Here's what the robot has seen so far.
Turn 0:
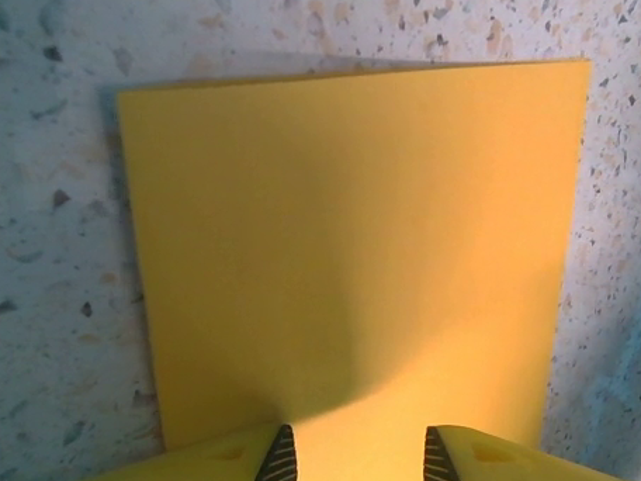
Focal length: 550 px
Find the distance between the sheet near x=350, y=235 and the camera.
approx. 8.8 centimetres
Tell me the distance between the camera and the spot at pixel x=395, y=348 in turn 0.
approx. 10.1 centimetres
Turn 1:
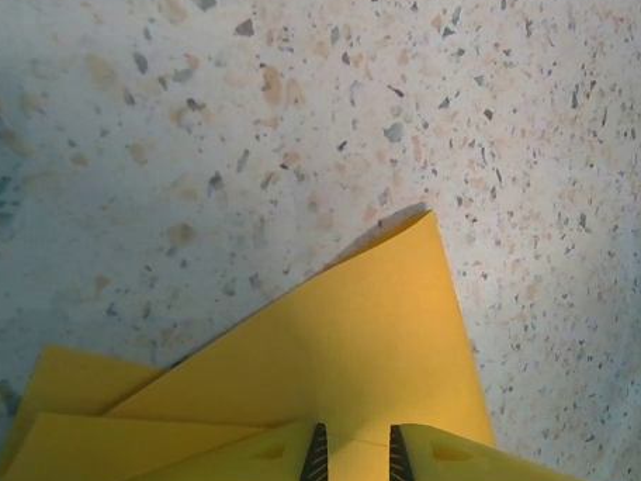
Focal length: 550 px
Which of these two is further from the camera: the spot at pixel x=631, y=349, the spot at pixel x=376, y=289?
the spot at pixel x=631, y=349
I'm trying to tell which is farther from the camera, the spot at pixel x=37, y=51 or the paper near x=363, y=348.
the paper near x=363, y=348
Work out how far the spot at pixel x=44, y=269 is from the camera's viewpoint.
approx. 6.7 centimetres
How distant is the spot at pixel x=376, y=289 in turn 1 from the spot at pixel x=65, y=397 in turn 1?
approx. 5.2 centimetres
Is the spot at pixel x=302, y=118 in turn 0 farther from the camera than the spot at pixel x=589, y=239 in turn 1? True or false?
false
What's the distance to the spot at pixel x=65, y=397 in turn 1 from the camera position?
approx. 7.0 centimetres
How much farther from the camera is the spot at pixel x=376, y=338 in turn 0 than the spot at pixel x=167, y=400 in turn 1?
2.1 centimetres
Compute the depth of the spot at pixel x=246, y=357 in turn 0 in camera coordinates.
approx. 8.3 centimetres
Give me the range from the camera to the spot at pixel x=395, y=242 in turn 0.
approx. 9.4 centimetres
